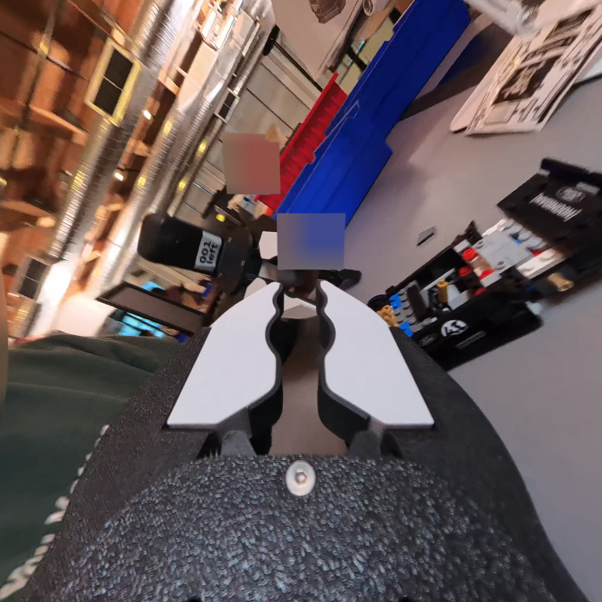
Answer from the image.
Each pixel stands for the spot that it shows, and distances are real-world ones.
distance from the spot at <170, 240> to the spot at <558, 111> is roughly 1 ft
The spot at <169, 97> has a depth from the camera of 15 ft.
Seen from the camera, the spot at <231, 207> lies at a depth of 6 ft.
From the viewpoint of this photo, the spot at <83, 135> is 11 ft away.
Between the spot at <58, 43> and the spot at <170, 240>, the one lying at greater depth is the spot at <58, 43>.
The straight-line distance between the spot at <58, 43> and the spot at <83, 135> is 3 ft.
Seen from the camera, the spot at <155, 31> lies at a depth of 9 ft.
